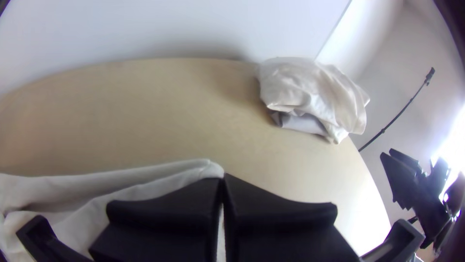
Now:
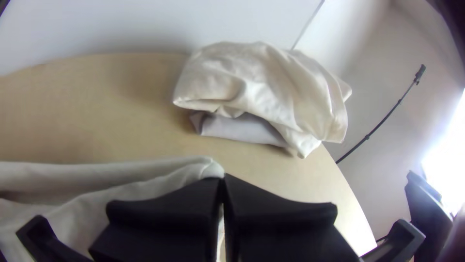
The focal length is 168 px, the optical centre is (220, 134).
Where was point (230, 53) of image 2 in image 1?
[297, 73]
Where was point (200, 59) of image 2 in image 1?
[278, 76]
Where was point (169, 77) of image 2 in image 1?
[244, 83]
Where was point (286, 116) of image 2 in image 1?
[331, 116]
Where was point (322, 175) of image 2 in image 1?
[349, 157]
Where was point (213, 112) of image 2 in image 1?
[288, 112]
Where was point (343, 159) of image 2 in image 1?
[364, 148]
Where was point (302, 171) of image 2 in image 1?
[336, 153]
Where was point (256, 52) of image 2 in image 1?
[313, 73]
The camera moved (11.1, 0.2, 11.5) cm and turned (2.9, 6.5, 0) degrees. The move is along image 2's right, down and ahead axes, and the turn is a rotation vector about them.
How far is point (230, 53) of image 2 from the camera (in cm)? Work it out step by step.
Match in image 1: (297, 73)
Lens distortion: too large to triangulate
Depth by eye: about 21.3 cm
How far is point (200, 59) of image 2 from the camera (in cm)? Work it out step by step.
Match in image 1: (278, 76)
Lens distortion: too large to triangulate
Depth by eye: about 21.5 cm
